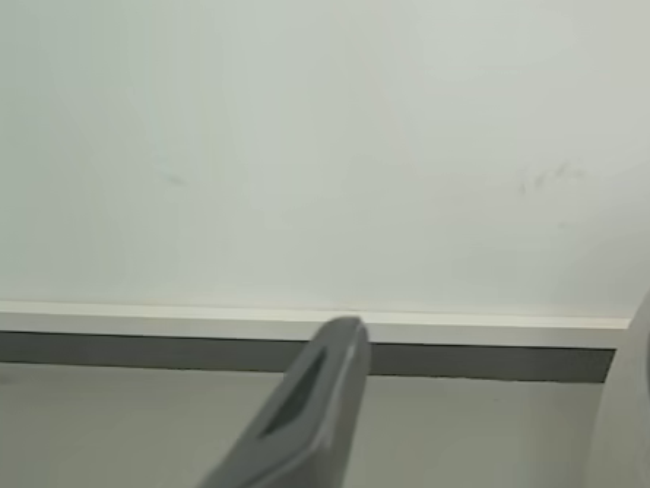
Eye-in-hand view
1. Measure how far the spot at [533, 329] and the spot at [278, 60] are from each other. Answer in centimeters. Format: JSON
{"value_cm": 29.6}
2. Roughly how far is the spot at [231, 79] from the spot at [66, 420] in the actual scene (centimeters)? Format: JSON
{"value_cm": 34.0}
3. Of the two, the spot at [231, 79] and the spot at [66, 420], which one is farther back? Format: JSON
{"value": "spot at [66, 420]"}
4. Report the depth value at the spot at [418, 439]. Answer in centimeters. Format: JSON
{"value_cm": 60.6}
